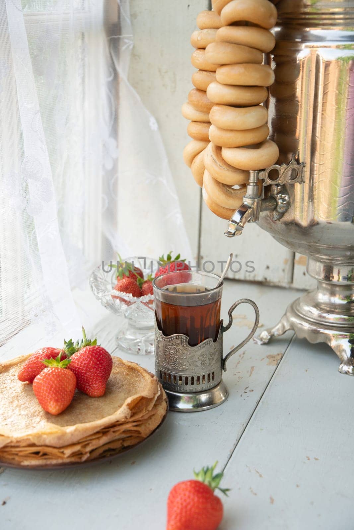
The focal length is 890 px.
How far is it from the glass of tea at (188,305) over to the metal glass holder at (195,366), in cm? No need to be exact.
Roughly 7 centimeters

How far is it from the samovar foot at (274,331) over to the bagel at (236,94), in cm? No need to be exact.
Roughly 33 centimeters

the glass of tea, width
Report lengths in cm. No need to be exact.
Roughly 8 centimeters

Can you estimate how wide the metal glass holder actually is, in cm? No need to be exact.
Roughly 10 centimeters

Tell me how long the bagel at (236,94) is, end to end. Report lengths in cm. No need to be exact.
Roughly 6 centimeters

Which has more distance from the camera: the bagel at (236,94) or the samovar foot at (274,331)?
The samovar foot

